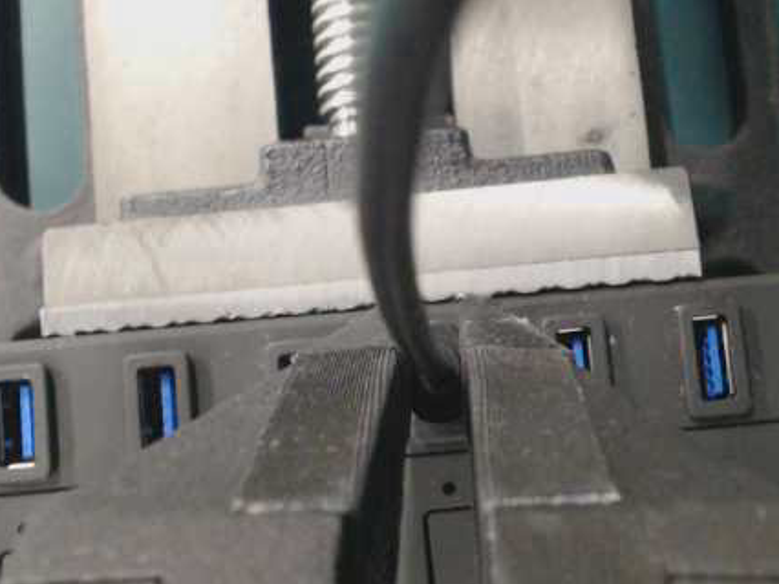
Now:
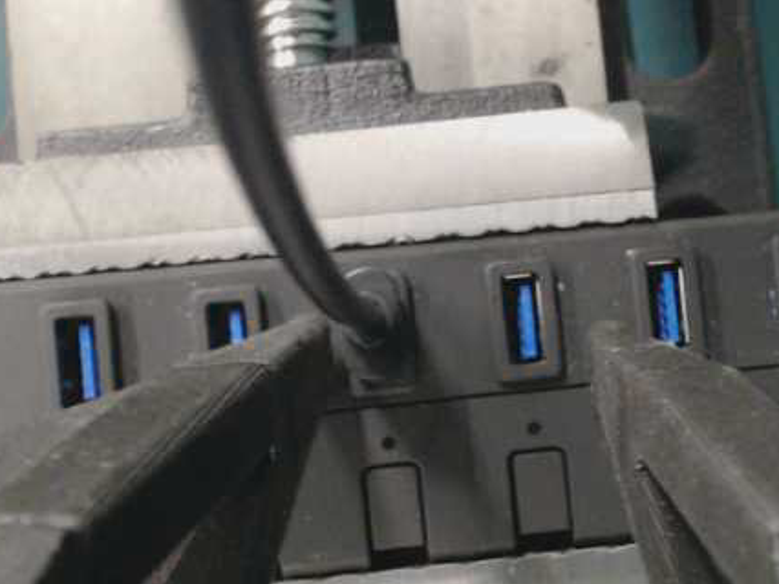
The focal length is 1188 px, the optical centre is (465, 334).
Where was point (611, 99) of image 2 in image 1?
[654, 166]
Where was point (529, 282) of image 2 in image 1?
[581, 336]
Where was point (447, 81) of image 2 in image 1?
[501, 149]
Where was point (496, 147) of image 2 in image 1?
[550, 210]
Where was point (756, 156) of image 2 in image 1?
out of view
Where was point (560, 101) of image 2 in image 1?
[609, 167]
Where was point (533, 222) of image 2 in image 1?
[585, 280]
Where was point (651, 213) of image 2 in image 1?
[696, 271]
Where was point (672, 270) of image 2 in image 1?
[716, 325]
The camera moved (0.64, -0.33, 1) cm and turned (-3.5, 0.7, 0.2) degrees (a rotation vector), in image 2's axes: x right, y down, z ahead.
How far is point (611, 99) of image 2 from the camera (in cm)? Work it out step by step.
Match in image 1: (654, 166)
Lens distortion: small
Corrected for the turn = (654, 166) rotated by (3.5, -0.7, -0.2) degrees = (640, 91)
Shift in x = 640 − 611 = 29 px
Pixels from centre = 640 − 465 = 175 px
Depth = (focal length × move right − pixels from centre × move ahead) ÷ shift = (1188 × 0.64 − 175 × 1) ÷ 29 = (760.32 − 175) ÷ 29 = 585.32 ÷ 29 = 20.2 cm
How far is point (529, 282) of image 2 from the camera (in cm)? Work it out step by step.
Match in image 1: (581, 336)
Lens distortion: small
Corrected for the turn = (581, 336) rotated by (3.5, -0.7, -0.2) degrees = (566, 263)
Shift in x = 566 − 529 = 37 px
Pixels from centre = 566 − 465 = 101 px
Depth = (focal length × move right − pixels from centre × move ahead) ÷ shift = (1188 × 0.64 − 101 × 1) ÷ 37 = (760.32 − 101) ÷ 37 = 659.32 ÷ 37 = 17.8 cm
